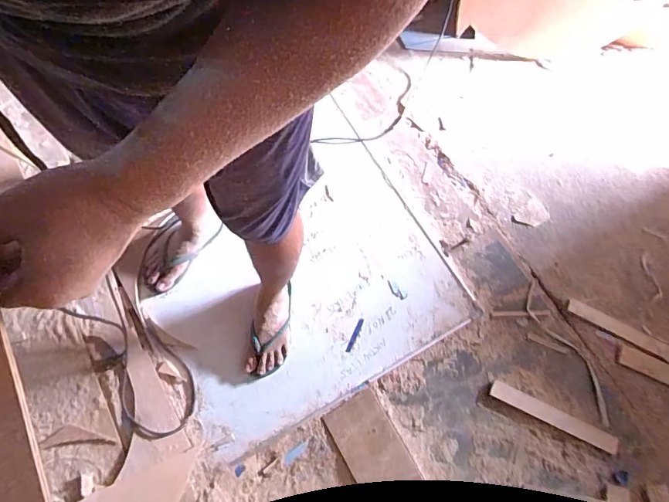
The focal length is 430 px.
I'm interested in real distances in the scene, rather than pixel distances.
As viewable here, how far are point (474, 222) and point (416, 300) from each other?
312mm

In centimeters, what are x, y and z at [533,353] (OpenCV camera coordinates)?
(49.9, 25.7, 108.0)

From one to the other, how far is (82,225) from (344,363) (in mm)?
855

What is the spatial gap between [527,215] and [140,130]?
1199 millimetres

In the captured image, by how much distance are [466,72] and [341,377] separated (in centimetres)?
113.6

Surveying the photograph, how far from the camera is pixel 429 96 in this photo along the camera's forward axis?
1467 mm

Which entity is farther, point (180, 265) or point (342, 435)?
point (180, 265)

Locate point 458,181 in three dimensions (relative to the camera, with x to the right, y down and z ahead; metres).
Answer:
(0.377, -0.210, 1.311)

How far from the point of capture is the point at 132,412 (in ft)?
3.145

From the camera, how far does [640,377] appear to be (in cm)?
104.0

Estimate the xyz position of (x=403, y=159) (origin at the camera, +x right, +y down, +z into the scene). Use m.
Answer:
(0.213, -0.282, 1.325)

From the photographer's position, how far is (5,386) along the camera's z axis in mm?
267

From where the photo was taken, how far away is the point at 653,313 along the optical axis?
111.0 cm

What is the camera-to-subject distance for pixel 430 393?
41.09 inches

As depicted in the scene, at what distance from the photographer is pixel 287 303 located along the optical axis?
3.615 ft

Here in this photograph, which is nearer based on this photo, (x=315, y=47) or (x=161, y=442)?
(x=315, y=47)

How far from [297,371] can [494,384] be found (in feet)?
1.566

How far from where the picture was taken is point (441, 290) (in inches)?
44.91

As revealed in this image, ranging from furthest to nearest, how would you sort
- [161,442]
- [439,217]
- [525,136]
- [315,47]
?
[525,136] > [439,217] > [161,442] > [315,47]

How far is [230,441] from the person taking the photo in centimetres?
97.0

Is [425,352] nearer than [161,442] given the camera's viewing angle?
No

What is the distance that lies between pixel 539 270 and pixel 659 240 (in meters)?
0.411

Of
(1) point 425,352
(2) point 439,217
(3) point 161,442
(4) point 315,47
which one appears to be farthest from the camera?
(2) point 439,217
